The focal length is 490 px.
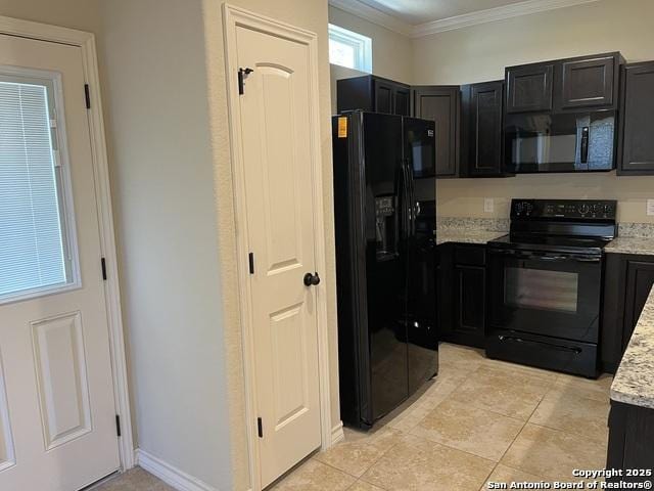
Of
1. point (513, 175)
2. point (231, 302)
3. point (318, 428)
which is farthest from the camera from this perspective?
point (513, 175)

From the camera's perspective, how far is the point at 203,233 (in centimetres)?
205

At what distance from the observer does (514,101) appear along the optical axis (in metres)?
3.81

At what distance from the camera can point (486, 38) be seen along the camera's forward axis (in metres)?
4.28

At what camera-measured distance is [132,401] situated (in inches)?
100

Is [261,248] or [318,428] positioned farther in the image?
[318,428]

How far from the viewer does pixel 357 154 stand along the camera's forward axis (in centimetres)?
259

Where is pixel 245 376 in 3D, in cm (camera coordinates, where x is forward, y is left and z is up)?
(215, 35, -57)

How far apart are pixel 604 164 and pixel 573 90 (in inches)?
22.7

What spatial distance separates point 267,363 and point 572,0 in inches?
143

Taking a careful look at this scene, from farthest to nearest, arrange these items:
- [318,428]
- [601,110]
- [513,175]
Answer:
[513,175], [601,110], [318,428]

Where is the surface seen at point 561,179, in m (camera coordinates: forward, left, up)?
(4.02, -1.91, 0.54)

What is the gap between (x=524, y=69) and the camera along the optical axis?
374 cm

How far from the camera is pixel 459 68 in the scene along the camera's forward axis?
4.46m

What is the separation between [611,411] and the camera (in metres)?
1.24

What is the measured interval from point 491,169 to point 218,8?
284cm

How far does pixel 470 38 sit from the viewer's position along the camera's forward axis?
4367 millimetres

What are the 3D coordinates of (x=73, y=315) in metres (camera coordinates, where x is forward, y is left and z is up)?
(2.31, 1.19, -0.33)

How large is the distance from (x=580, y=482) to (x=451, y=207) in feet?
9.07

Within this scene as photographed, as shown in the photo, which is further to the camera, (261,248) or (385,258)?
(385,258)

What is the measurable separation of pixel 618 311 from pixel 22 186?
3618 mm

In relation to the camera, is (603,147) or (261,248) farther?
(603,147)

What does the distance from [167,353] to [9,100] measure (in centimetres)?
128
